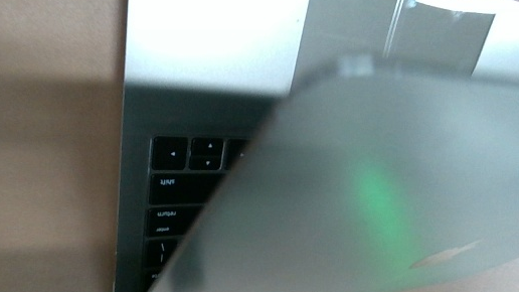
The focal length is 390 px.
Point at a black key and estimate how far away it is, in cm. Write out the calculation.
Position in the image: (185, 194)
Edge pixels: (150, 189), (214, 188)
Size in pixels = sqrt((214 - 150)^2 + (189 - 188)^2) = 64 px
Physical size: about 3.4 cm
Distance from the camera = focal length * physical size / size in pixels = 390 * 3.4 / 64 = 20.7 cm
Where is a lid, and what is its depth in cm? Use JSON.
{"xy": [376, 204], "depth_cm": 25.4}
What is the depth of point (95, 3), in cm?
15.4
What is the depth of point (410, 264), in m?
0.306
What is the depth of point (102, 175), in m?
0.185
